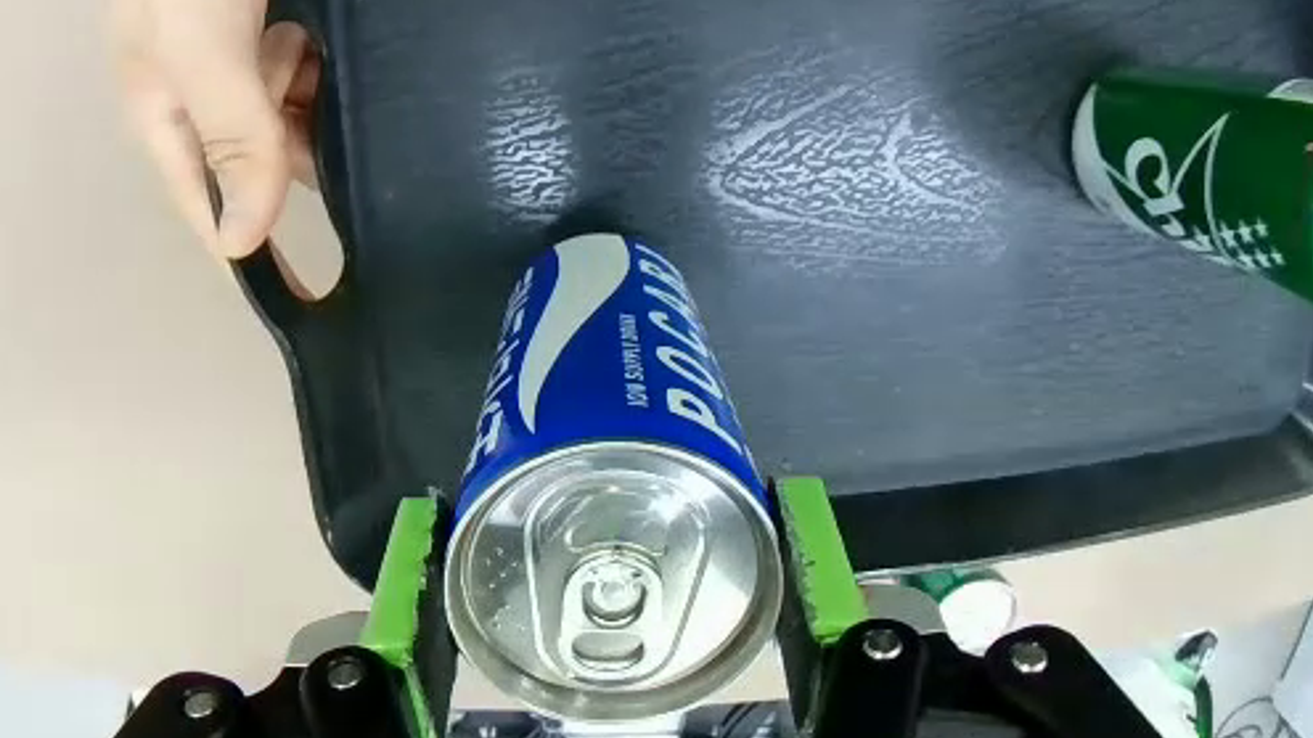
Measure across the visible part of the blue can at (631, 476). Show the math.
Actual size: about 4.3 cm
Endpoints: (464, 476), (761, 476)
Size in the image = 761 - 464 = 297 px
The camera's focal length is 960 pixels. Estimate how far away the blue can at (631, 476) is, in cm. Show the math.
Distance from the camera = focal length * actual size / size in the image = 960 * 4.3 / 297 = 13.9 cm
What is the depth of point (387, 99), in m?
0.28
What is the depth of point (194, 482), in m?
0.57
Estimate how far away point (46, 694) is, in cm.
161.6
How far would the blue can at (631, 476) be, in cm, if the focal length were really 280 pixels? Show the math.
Distance from the camera = focal length * actual size / size in the image = 280 * 4.3 / 297 = 4.1 cm
